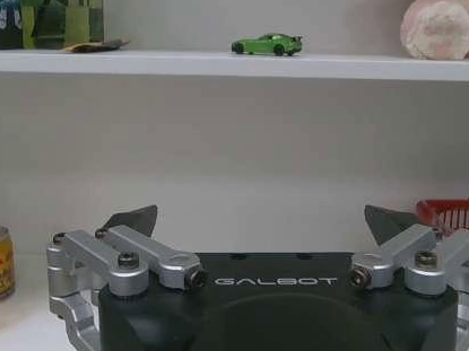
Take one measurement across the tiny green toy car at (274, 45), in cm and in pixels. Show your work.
Real span ≈ 8.1 cm
Endpoints: (232, 45), (302, 45)
Span in pixels = 302 - 232 = 70 px
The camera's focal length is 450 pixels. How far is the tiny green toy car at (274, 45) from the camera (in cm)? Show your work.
Distance = focal length * real span / span in pixels = 450 * 8.1 / 70 = 52.1 cm
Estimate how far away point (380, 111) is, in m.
0.69
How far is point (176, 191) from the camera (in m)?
0.72
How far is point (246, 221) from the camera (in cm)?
73.0
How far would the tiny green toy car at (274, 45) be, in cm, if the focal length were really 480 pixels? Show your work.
Distance = focal length * real span / span in pixels = 480 * 8.1 / 70 = 55.5 cm
